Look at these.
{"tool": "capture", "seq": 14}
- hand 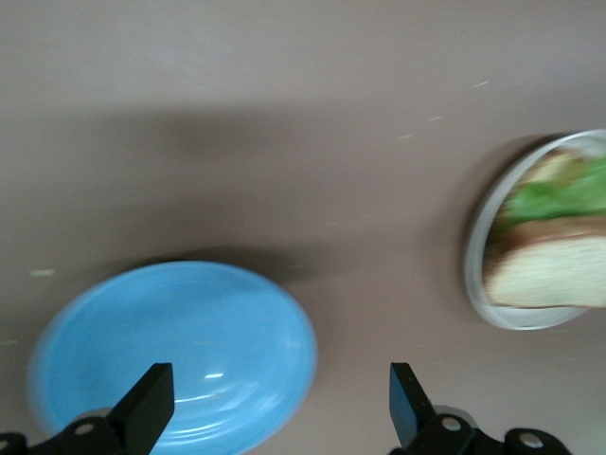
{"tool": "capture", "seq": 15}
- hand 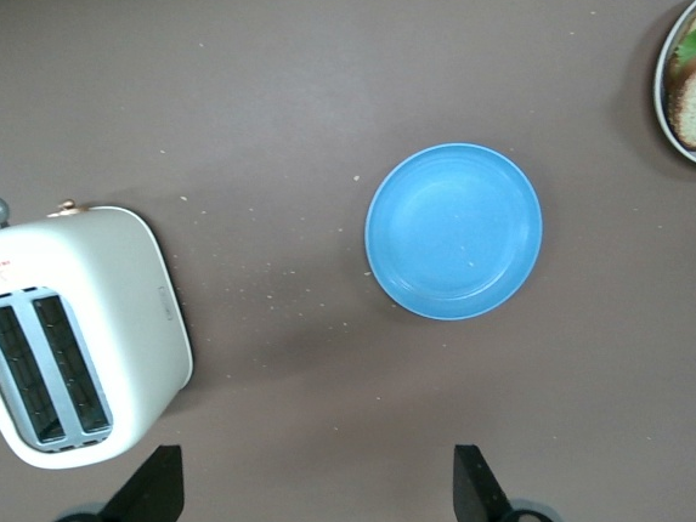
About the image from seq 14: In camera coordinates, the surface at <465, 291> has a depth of 0.371 meters.
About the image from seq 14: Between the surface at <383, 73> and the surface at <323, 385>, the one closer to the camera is the surface at <383, 73>.
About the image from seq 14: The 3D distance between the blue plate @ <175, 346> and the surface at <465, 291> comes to 0.279 meters.
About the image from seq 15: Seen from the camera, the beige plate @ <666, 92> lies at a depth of 0.512 meters.
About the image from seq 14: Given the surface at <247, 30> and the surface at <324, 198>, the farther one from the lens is the surface at <324, 198>.
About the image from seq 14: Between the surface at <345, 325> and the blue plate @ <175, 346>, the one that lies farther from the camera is the surface at <345, 325>.
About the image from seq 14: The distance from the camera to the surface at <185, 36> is 0.230 meters.
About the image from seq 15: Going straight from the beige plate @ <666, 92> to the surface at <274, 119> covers 0.427 meters.
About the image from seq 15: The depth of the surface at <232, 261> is 0.552 meters.
